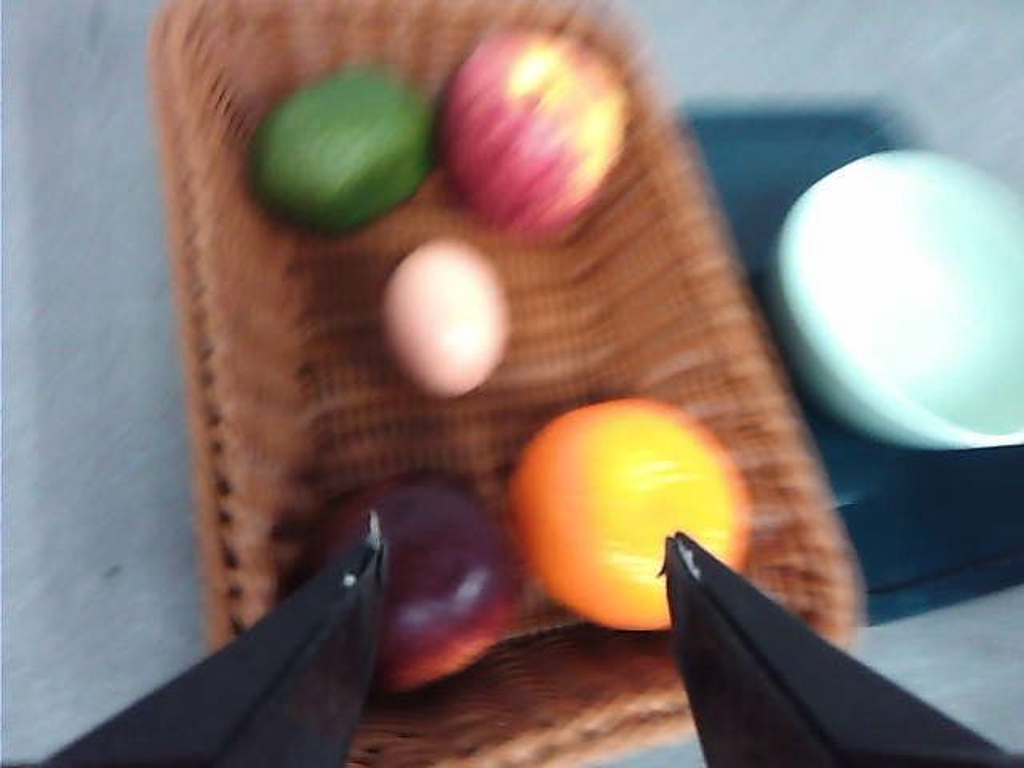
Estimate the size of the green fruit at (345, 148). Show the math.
Actual size ≈ 7.6 cm
Endpoints: (256, 194), (429, 107)
Apparent size = √((429 - 256)² + (194 - 107)²) = 194 px
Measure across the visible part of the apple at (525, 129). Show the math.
Actual size ≈ 6.9 cm
Endpoints: (449, 91), (608, 170)
Apparent size = √((608 - 449)² + (170 - 91)²) = 178 px
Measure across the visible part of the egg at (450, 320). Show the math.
Actual size ≈ 5.2 cm
Endpoints: (398, 267), (496, 366)
Apparent size = √((496 - 398)² + (366 - 267)²) = 139 px
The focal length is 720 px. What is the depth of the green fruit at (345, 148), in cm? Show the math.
Distance = focal length · actual size / apparent size = 720 · 7.6 / 194 = 28.2 cm
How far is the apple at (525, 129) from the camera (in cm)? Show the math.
Distance = focal length · actual size / apparent size = 720 · 6.9 / 178 = 27.9 cm
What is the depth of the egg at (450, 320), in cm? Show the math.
Distance = focal length · actual size / apparent size = 720 · 5.2 / 139 = 26.9 cm
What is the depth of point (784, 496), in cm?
25.8
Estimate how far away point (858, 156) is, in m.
0.42
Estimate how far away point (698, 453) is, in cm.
24.4
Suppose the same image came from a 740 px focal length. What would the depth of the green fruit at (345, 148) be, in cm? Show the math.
Distance = focal length · actual size / apparent size = 740 · 7.6 / 194 = 29.0 cm
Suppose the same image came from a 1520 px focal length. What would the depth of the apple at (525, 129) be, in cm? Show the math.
Distance = focal length · actual size / apparent size = 1520 · 6.9 / 178 = 58.9 cm
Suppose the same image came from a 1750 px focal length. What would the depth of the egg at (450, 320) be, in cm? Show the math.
Distance = focal length · actual size / apparent size = 1750 · 5.2 / 139 = 65.5 cm
